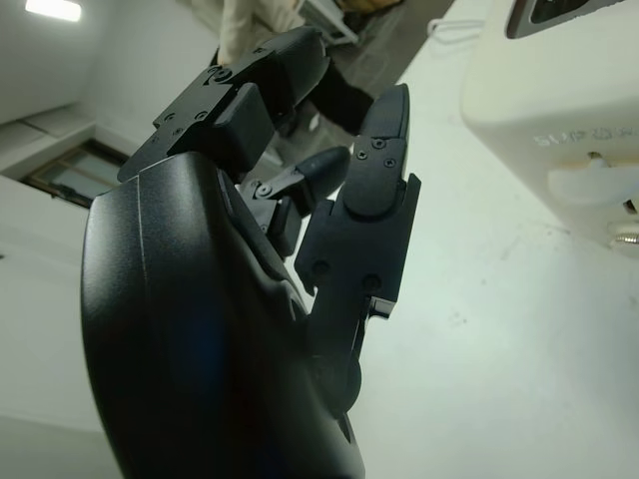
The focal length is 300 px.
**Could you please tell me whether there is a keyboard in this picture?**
No, there is no keyboard in view.

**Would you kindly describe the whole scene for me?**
A black robotic hand with jointed fingers fills much of the view, reaching over a white surface. At the right edge is part of a cream-white appliance with an opening on top and a lever on its side, which looks like a toaster. The view is tilted, with pale walls, a ceiling light and a blurry background behind the hand.

**The toaster at (x=569, y=120) — depth?**
Around 8 cm.

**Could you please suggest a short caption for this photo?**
Black robotic hand beside a white appliance

**From the camera's point of view, is point (x=63, y=390) or point (x=168, y=81) farther away?**
Point (x=168, y=81).

**Estimate the camera's range to point (x=592, y=349).**
Around 14 cm.

**What distance is point (x=553, y=433) from the camera at?**
Around 14 cm.

